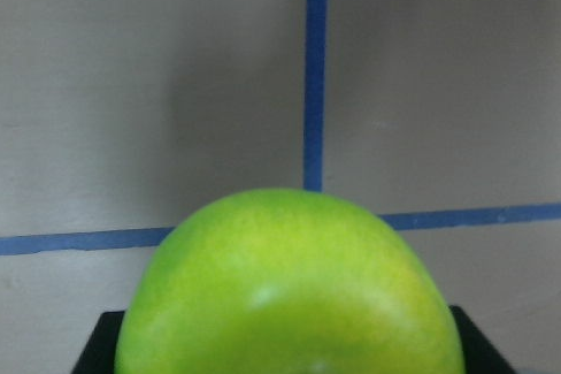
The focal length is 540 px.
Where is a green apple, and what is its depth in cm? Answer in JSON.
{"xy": [283, 297], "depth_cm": 12.8}
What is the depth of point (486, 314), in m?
0.337
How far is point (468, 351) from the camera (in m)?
0.131
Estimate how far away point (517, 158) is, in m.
0.306
